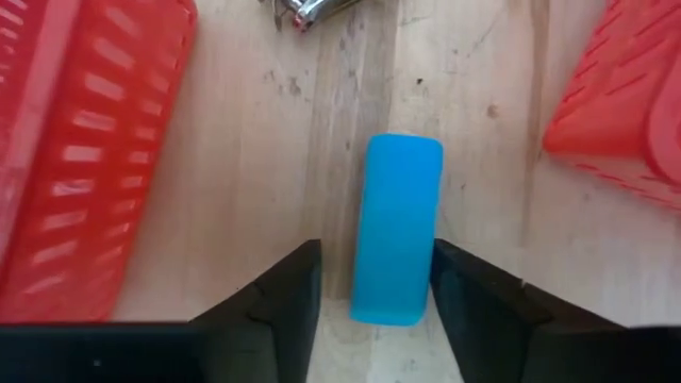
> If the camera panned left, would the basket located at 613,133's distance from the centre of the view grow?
Yes.
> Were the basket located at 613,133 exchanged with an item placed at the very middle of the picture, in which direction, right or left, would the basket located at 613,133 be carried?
Left.
